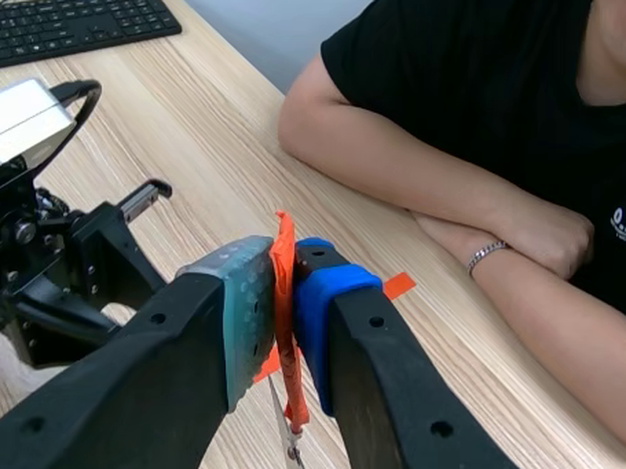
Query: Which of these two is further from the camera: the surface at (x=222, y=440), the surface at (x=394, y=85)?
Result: surface at (x=394, y=85)
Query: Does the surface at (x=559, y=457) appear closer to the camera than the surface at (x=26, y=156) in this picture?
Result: No.
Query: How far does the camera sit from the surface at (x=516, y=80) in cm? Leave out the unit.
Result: 49.5
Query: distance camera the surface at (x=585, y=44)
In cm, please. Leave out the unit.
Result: 44.6
